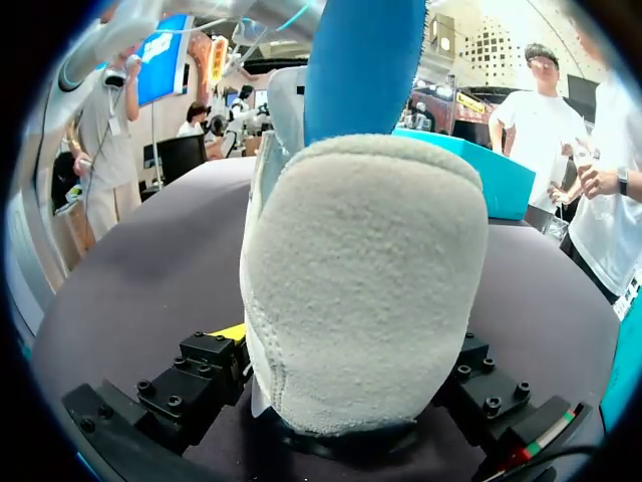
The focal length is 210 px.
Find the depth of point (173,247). 204 millimeters.
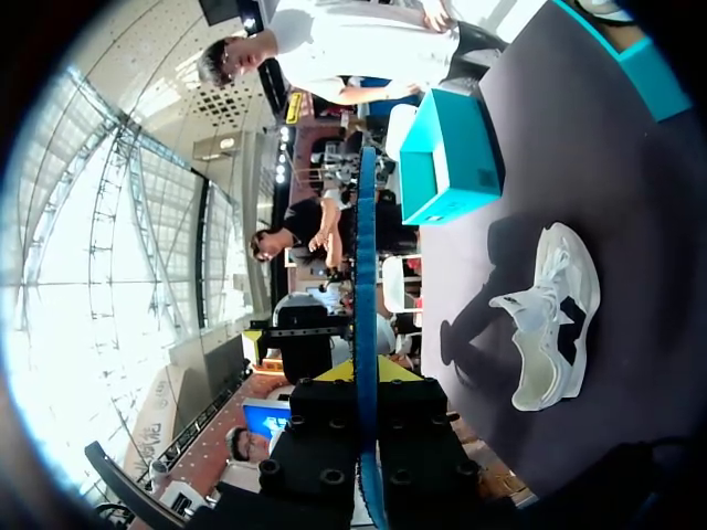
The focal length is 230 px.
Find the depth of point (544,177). 310 millimeters.
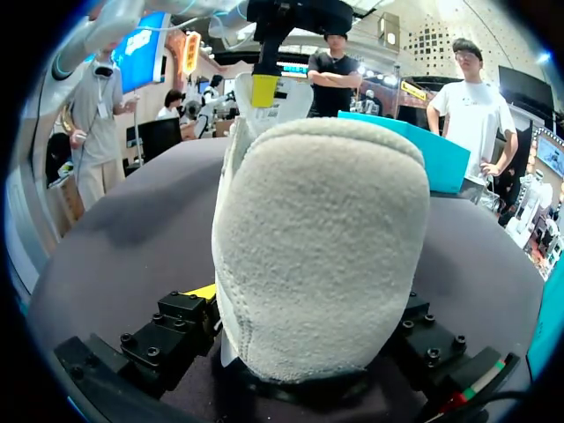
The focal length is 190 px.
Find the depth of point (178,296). 69 millimeters.
